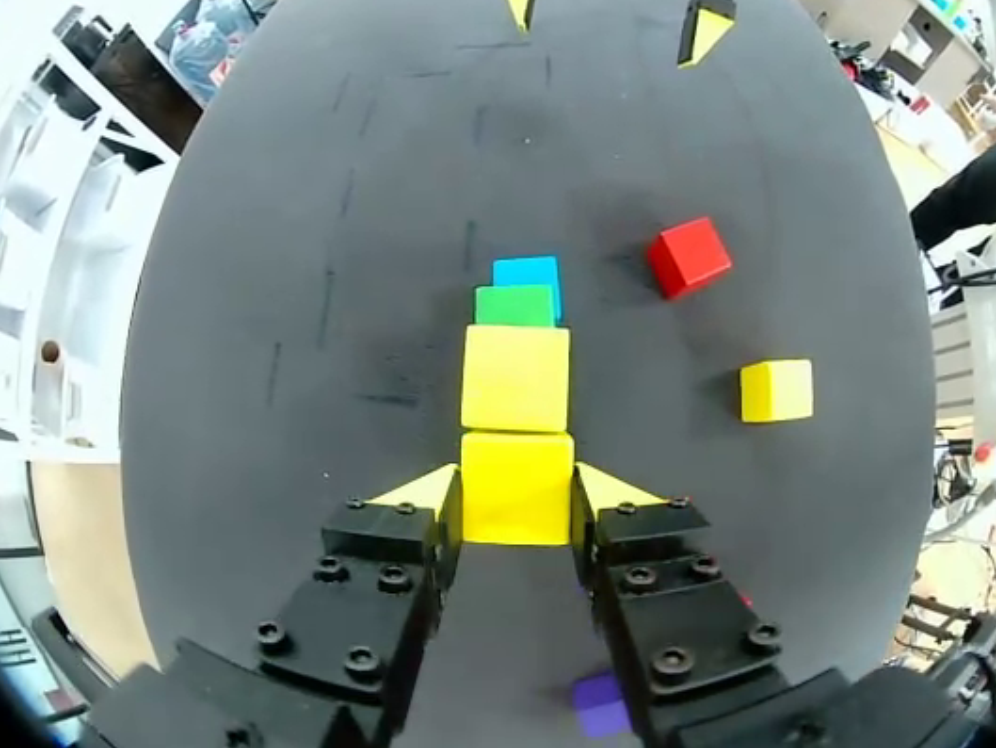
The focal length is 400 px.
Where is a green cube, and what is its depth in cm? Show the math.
Pixel: (503, 306)
Endpoints: (475, 306), (552, 306)
Span in pixels = 552 - 475 = 77 px
Real span ≈ 2.9 cm
Distance = focal length × real span / span in pixels = 400 × 2.9 / 77 = 15.1 cm
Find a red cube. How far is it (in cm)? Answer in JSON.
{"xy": [688, 255], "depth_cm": 18.3}
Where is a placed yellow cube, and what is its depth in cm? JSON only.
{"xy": [774, 387], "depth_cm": 16.5}
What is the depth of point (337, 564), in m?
0.064
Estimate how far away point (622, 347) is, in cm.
20.3
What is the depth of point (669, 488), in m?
0.185
